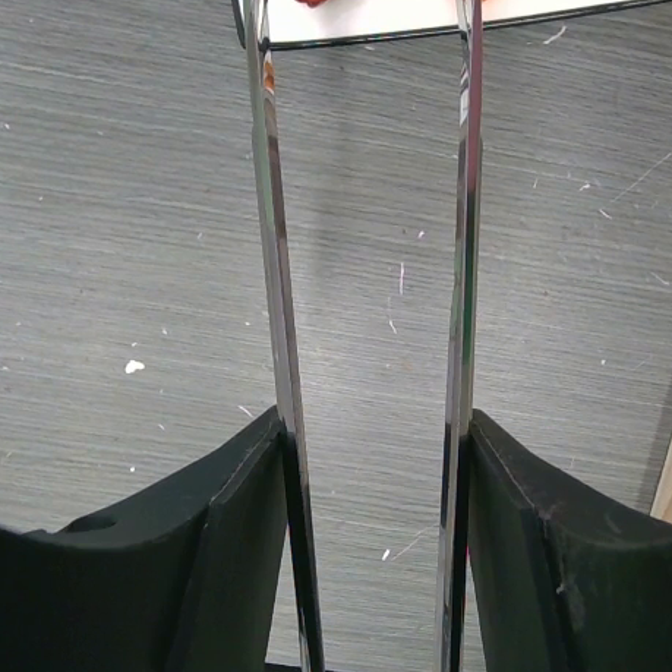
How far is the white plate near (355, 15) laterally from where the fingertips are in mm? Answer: Left: 11mm
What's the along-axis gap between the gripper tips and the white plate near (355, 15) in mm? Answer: 190mm
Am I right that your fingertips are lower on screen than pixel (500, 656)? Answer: No
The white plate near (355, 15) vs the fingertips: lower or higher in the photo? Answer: Higher
